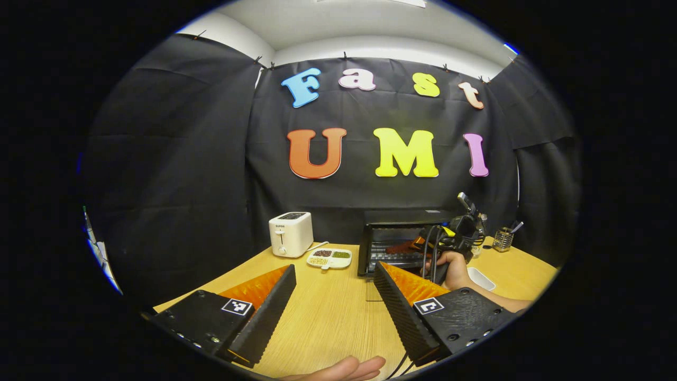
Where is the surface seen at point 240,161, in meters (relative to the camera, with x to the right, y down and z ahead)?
(-0.492, -0.187, 0.756)

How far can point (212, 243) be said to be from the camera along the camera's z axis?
0.606m

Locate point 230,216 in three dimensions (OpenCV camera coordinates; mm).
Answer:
(-518, 125, 710)

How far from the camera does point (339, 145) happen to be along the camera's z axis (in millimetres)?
818

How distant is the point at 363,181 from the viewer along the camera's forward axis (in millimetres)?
802

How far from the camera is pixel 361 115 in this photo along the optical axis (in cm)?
81.9

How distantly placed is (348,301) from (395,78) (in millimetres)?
1269

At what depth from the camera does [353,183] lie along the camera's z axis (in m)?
0.807

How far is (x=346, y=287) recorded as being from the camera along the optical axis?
1.277 ft

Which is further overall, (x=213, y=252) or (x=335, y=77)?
(x=335, y=77)

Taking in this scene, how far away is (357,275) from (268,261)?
1.036 ft

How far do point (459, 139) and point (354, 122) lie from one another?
0.622m

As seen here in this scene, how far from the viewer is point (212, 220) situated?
0.618m

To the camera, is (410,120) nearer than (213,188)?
No

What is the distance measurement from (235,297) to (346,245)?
691mm

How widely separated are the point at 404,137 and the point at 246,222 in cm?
98.1

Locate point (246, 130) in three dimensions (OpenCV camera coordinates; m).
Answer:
(-0.486, -0.389, 0.763)

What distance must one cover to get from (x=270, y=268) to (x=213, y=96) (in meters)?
0.921

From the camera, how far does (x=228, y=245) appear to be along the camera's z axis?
0.683 metres

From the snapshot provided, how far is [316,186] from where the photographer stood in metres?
0.825

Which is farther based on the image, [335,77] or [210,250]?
[335,77]
